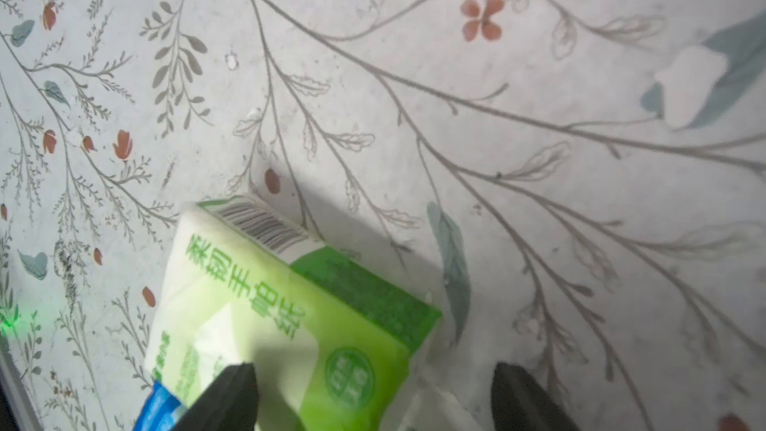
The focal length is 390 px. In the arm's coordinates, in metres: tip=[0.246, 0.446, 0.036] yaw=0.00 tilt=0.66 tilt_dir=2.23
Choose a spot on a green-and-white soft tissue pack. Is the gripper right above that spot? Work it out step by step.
Green-and-white soft tissue pack: pixel (292, 340)
Going straight down, the gripper lands at: (374, 389)
Gap right in the image ≈ -0.017 m
Gap up in the image ≈ 0.012 m
Image right, in the arm's axes = (cos(yaw), sin(yaw)) = (cos(0.00), sin(0.00)) = (1.000, 0.000)
Image up, in the arm's axes = (-sin(yaw), cos(yaw)) = (0.000, 1.000)
Move = gap right × image right + gap up × image up = -0.017 × (1.000, 0.000) + 0.012 × (0.000, 1.000) = (-0.017, 0.012) m
Goal = tip + move = (0.246, 0.446) + (-0.017, 0.012) = (0.229, 0.458) m
Length of the move = √((-0.017)² + 0.012²) = 0.021 m
Lined up (within 0.02 m)? 0.021 ≥ 0.02, so no
